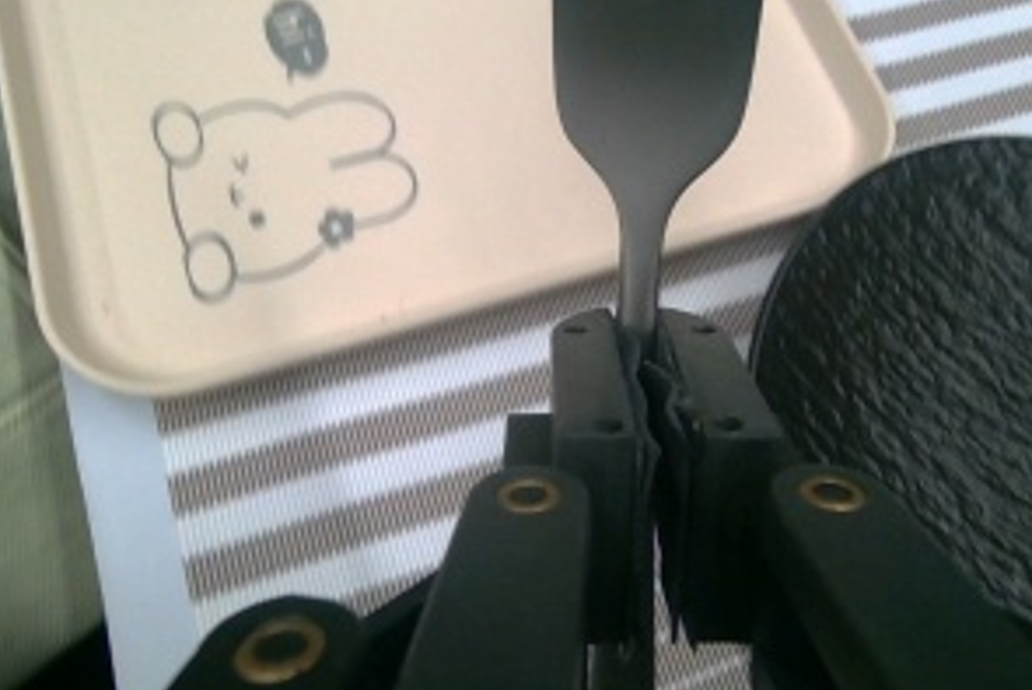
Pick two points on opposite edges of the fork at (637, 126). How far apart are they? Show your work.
Physical size ≈ 2.4 cm
Opposite edges: (564, 126), (739, 126)
Size in the image = 739 - 564 = 175 px
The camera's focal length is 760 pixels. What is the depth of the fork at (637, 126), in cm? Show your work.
Depth = focal length × physical size / size in the image = 760 × 2.4 / 175 = 10.4 cm
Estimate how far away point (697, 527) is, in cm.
7.8
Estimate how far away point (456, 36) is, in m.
0.26
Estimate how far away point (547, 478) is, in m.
0.07
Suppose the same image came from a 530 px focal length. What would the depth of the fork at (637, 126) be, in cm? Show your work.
Depth = focal length × physical size / size in the image = 530 × 2.4 / 175 = 7.3 cm
